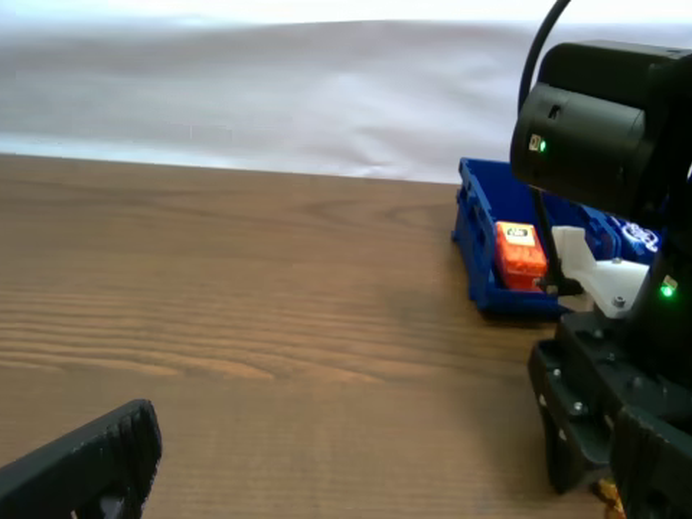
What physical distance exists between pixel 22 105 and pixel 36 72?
0.051 metres

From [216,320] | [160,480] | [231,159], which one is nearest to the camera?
[160,480]

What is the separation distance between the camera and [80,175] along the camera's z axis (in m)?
0.581

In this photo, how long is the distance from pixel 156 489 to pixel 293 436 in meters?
0.077

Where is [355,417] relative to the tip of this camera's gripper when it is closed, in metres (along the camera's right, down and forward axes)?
(0.000, 0.065, 0.202)

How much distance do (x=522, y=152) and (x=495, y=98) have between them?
0.394 meters

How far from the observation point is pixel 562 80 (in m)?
0.191

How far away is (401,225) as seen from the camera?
51.8cm

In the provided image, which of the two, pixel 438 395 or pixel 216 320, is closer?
pixel 438 395

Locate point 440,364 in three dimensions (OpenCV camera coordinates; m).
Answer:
(0.070, 0.077, 0.341)

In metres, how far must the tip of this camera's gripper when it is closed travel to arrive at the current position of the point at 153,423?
0.048

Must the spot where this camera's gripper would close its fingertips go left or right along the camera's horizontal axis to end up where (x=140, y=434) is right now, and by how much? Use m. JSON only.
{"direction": "left", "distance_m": 0.048}

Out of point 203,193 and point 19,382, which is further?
point 203,193

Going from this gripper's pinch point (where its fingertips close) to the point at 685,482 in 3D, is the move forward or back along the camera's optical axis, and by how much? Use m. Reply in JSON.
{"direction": "back", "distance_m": 0.030}

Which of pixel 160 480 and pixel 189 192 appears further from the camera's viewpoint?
pixel 189 192

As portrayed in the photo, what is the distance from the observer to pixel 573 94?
18.9 centimetres

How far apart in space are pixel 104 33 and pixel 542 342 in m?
0.573

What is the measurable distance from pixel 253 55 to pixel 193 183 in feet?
0.548

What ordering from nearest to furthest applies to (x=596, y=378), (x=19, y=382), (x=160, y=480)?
(x=596, y=378), (x=160, y=480), (x=19, y=382)

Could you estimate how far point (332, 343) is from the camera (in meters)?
0.355

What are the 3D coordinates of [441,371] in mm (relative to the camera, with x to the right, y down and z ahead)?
(70, 81, 334)

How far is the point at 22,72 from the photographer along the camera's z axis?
1.895 ft

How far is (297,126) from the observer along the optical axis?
1.949 ft

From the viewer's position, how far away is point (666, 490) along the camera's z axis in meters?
0.069

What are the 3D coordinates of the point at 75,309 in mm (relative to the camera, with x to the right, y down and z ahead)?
(-209, 39, 375)

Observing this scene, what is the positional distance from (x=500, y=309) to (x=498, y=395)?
8.4 cm

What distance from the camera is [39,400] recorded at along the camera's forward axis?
301mm
